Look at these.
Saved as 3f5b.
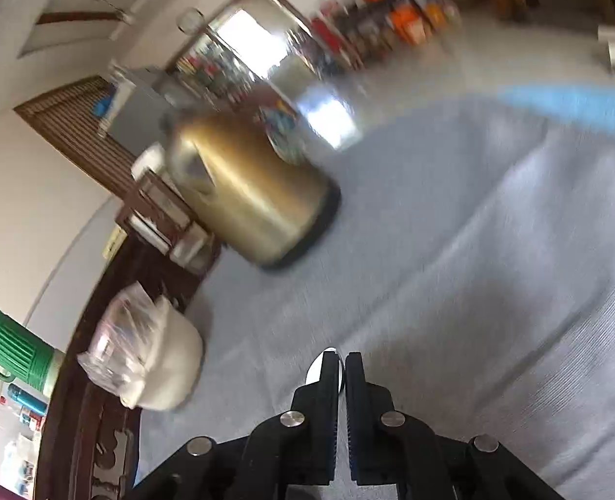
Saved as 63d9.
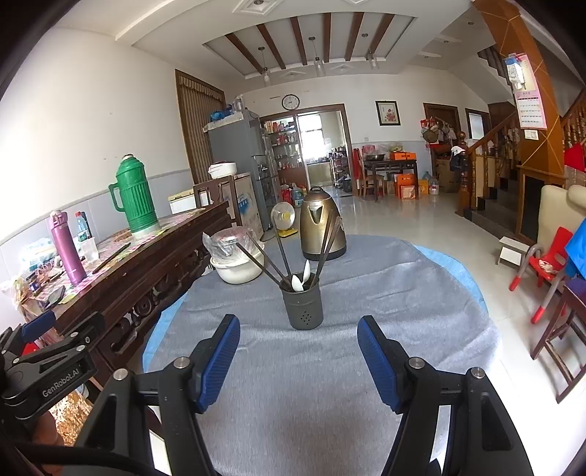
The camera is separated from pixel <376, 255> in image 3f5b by 27.1 centimeters.
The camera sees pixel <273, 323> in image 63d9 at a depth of 49.7 centimeters.
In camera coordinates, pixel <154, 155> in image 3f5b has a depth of 194.7 centimeters.
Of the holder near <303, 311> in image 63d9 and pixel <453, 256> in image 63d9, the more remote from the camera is pixel <453, 256> in image 63d9.
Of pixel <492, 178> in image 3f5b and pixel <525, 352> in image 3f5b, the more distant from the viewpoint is pixel <492, 178> in image 3f5b.
